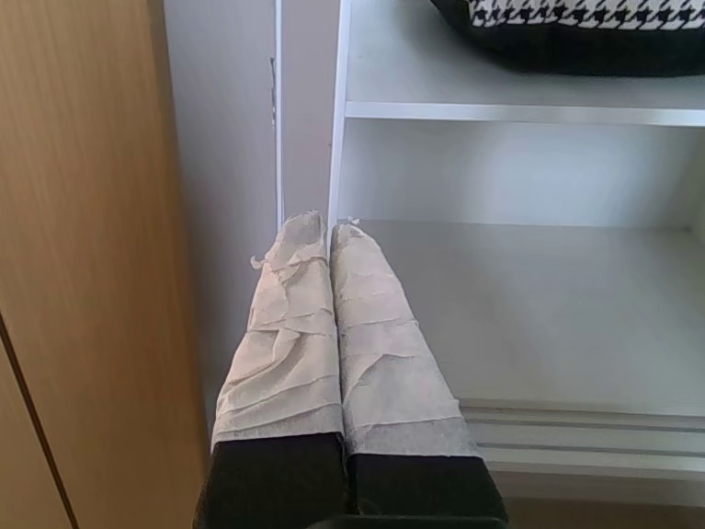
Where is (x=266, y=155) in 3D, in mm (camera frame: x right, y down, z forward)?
(-76, -95, 522)

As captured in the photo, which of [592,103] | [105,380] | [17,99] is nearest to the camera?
[17,99]

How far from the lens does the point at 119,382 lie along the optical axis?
1.576 ft

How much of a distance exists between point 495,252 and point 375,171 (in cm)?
27.1

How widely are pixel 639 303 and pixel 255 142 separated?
0.84 meters

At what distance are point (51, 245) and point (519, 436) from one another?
0.70 m

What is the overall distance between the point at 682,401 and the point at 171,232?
2.791 feet

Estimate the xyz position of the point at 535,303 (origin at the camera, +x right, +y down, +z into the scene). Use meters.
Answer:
(0.307, 0.066, 1.089)

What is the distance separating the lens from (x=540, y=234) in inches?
48.29

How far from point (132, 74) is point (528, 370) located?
2.634 ft

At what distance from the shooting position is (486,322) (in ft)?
3.42

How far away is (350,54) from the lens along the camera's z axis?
0.74m

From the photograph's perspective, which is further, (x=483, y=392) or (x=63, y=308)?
(x=483, y=392)

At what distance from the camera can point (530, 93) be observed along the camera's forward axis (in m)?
0.67

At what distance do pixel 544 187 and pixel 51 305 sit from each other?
39.49 inches

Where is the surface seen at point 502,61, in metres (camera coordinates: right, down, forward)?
(0.170, -0.236, 0.731)

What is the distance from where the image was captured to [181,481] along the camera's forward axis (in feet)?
1.90

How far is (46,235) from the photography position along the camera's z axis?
38.4 cm

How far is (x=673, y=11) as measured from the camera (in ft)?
2.05

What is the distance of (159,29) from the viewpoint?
0.34 m

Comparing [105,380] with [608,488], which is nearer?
[105,380]

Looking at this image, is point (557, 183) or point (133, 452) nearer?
point (133, 452)

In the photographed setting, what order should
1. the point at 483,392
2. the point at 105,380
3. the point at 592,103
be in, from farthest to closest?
the point at 483,392, the point at 592,103, the point at 105,380
